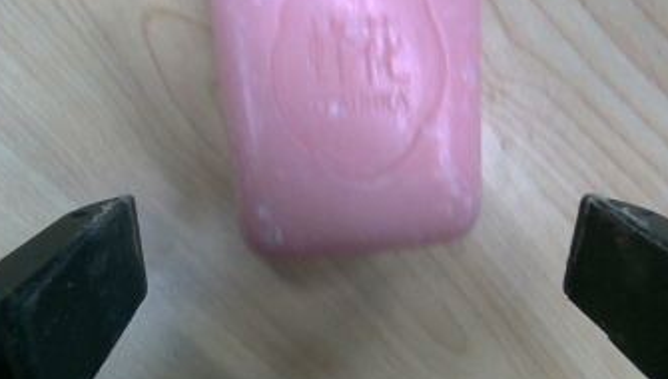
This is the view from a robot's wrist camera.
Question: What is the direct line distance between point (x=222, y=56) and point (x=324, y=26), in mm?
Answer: 20 millimeters.

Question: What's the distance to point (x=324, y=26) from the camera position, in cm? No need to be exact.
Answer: 8 centimeters.

